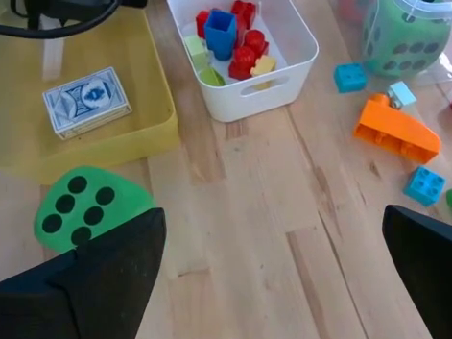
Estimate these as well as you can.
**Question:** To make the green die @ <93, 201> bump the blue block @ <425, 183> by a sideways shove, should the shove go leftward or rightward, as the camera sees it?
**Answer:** rightward

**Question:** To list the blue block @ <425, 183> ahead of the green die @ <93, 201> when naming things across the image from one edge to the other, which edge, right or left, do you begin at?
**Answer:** right

